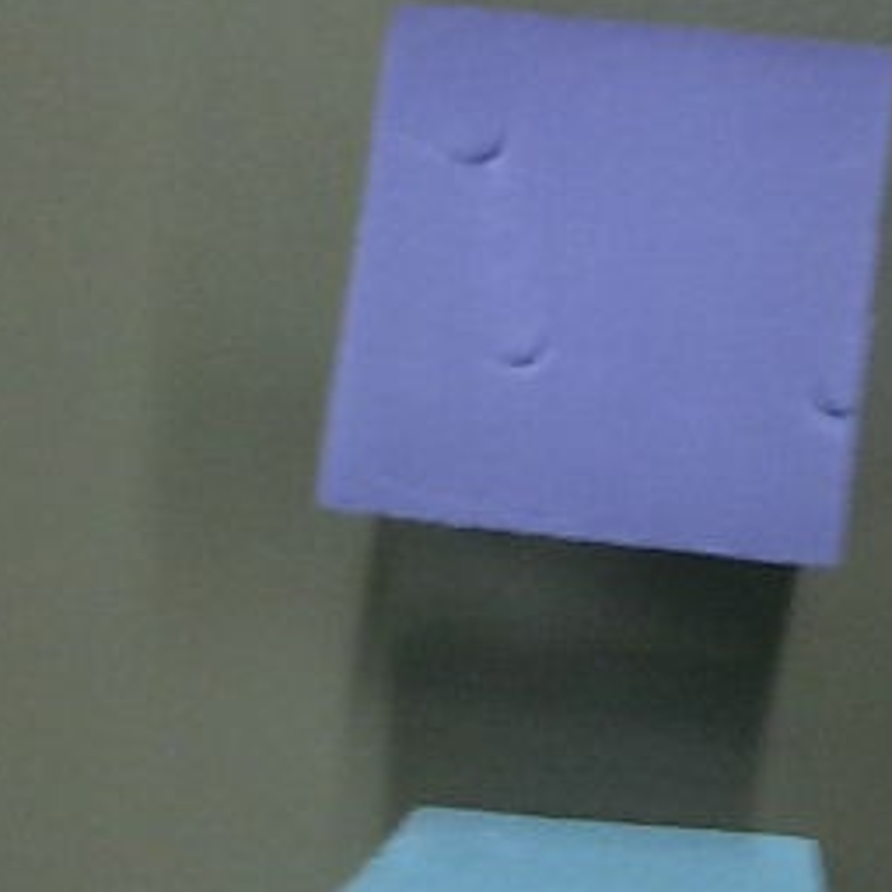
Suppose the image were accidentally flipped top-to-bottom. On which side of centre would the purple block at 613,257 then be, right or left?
right

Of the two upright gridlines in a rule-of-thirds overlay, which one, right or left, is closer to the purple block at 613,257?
right

